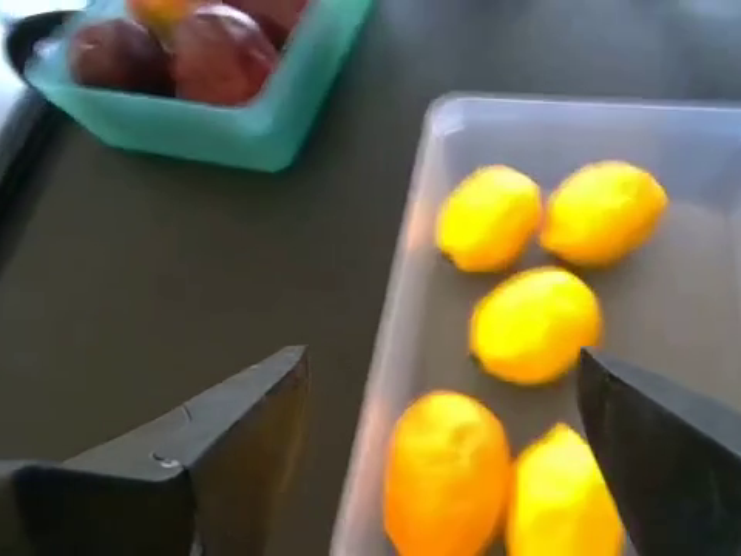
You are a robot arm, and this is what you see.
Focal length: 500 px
forward TCP travel left to the teal tray located at (249, 136) (m) ... 0.24
the dark red apple located at (226, 56) forward separation from the fingertips along the approach axis (m) ... 0.27
axial distance tip to the yellow lemon located at (490, 216) (m) ... 0.17
fingertip line-up move for the teal tray located at (249, 136) (m; count left and down as positive) ... (+0.11, -0.03)
gripper lateral delta to the dark red apple located at (226, 56) (m; positive means left) ... +0.13
lateral move to align with the yellow lemon located at (490, 216) (m; count left as positive) ... -0.04
